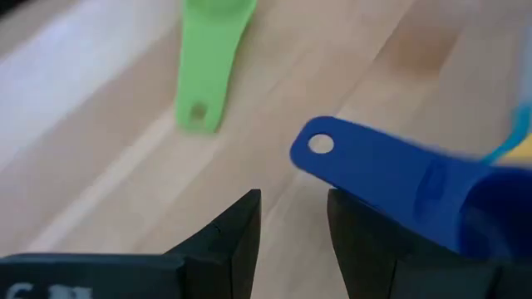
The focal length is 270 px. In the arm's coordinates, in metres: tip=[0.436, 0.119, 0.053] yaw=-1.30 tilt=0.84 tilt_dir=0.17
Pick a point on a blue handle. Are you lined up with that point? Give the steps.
Blue handle: pixel (366, 170)
Going straight down, the gripper lands at: (276, 226)
Error right in the picture ≈ 0.026 m
Error up in the picture ≈ 0.007 m
Picture right, in the arm's axes = (cos(yaw), sin(yaw)) = (cos(-1.30), sin(-1.30)) = (0.267, -0.964)
Picture up, in the arm's axes = (-sin(yaw), cos(yaw)) = (0.964, 0.267)
Move = error right × picture right + error up × picture up = 0.026 × (0.267, -0.964) + 0.007 × (0.964, 0.267) = (0.014, -0.023) m
Goal = tip + move = (0.436, 0.119) + (0.014, -0.023) = (0.450, 0.096) m
Length of the move = √(0.014² + (-0.023)²) = 0.027 m
Lined up (within 0.02 m)? 0.027 ≥ 0.02, so no
